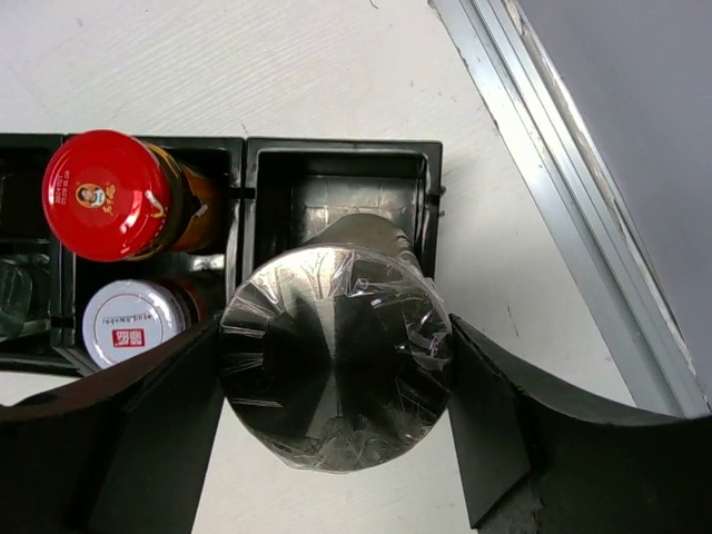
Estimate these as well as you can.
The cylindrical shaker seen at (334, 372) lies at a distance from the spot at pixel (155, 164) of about 15.6 cm.
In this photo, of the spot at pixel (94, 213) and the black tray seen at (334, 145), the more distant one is the black tray seen at (334, 145).
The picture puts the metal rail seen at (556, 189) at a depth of 34.2 cm.
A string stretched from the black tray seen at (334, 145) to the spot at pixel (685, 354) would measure 32.0 cm.
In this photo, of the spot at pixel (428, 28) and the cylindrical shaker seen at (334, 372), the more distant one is the spot at pixel (428, 28).
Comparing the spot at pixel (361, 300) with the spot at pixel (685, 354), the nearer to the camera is the spot at pixel (361, 300).
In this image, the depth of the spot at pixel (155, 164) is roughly 21.6 cm.
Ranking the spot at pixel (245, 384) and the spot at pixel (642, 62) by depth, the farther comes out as the spot at pixel (642, 62).
